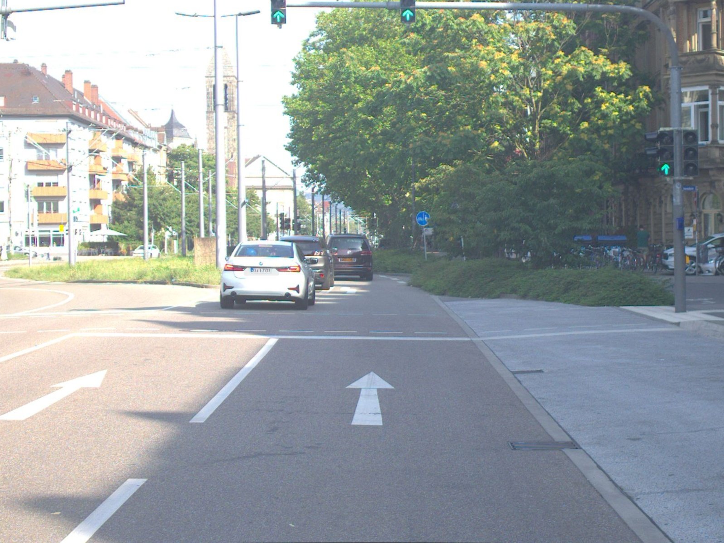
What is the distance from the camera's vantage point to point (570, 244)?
122 ft

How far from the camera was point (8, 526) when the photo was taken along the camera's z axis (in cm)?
825

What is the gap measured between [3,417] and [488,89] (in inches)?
2198

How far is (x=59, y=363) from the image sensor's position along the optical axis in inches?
713

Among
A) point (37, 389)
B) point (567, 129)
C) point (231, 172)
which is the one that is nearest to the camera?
point (37, 389)

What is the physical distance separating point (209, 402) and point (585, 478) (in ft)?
16.6

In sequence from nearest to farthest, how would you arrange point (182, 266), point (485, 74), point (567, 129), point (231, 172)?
point (231, 172)
point (182, 266)
point (485, 74)
point (567, 129)

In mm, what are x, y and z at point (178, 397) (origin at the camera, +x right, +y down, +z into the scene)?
(-1738, 1181, 14641)

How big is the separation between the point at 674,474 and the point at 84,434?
4.53 metres

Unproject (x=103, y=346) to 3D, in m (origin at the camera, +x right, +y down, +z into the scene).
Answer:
(-3.40, 0.98, 20.41)

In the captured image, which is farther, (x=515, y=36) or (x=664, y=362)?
(x=515, y=36)

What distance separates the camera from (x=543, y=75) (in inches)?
2717

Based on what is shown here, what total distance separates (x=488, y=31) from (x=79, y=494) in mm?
63815

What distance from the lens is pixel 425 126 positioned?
6857 centimetres

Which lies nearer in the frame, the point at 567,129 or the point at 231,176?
the point at 231,176

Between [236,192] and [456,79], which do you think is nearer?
[236,192]

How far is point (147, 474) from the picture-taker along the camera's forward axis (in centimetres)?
1003

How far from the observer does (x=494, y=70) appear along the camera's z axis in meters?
65.3

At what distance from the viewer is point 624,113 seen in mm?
66157

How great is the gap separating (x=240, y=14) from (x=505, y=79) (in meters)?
19.6

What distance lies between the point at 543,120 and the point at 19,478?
59.9 m

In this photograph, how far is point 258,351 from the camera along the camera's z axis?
20019mm

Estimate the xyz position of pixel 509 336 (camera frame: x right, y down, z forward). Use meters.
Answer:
(2.17, 0.96, 22.85)
